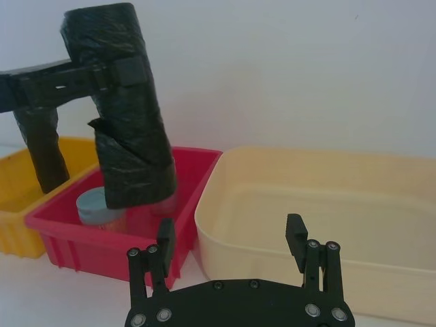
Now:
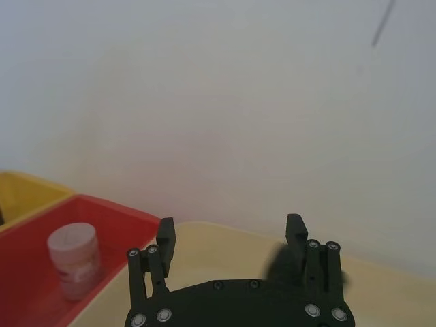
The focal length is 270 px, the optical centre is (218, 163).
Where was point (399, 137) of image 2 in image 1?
[384, 63]
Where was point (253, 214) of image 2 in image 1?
[278, 141]
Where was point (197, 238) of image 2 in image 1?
[243, 161]
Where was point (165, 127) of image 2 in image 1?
[199, 79]
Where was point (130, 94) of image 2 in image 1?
[166, 53]
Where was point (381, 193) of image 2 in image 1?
[373, 107]
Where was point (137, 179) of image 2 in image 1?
[174, 129]
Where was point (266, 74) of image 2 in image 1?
[285, 24]
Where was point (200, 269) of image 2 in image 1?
[246, 185]
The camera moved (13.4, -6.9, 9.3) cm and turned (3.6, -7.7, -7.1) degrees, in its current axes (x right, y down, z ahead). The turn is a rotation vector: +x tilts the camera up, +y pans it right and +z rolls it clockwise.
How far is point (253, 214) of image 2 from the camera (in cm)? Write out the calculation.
Same point in image 1: (278, 141)
Lens distortion: small
Without the rotation = (278, 141) rotated by (-3.6, 7.7, 7.1) degrees = (319, 168)
Disparity in x = 319 − 253 = 66 px
Pixels from centre = 319 − 218 = 101 px
Depth = (focal length × move right − pixels from centre × move ahead) / disparity = (270 × 13.4 − 101 × 9.3) / 66 = (3618 − 939.3) / 66 = 2678.7 / 66 = 40.6 cm
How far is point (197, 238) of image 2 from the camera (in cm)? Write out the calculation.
Same point in image 1: (243, 161)
Lens distortion: small
Without the rotation = (243, 161) rotated by (-3.6, 7.7, 7.1) degrees = (279, 184)
Disparity in x = 279 − 197 = 82 px
Pixels from centre = 279 − 218 = 61 px
Depth = (focal length × move right − pixels from centre × move ahead) / disparity = (270 × 13.4 − 61 × 9.3) / 82 = (3618 − 567.3) / 82 = 3050.7 / 82 = 37.2 cm
